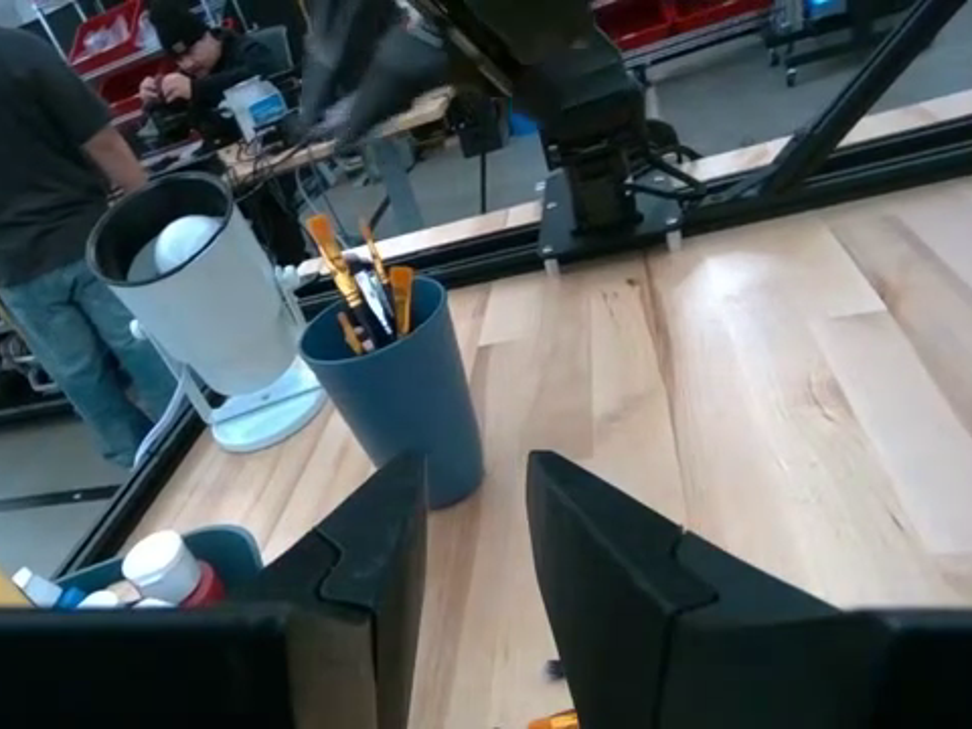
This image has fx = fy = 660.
Horizontally in the image, the dark blue plastic cup is, relative to the white cap near x=160, y=565, to the right.
For the dark blue plastic cup versus the white cap near x=160, y=565 in the camera frame, the vertical direction is up.
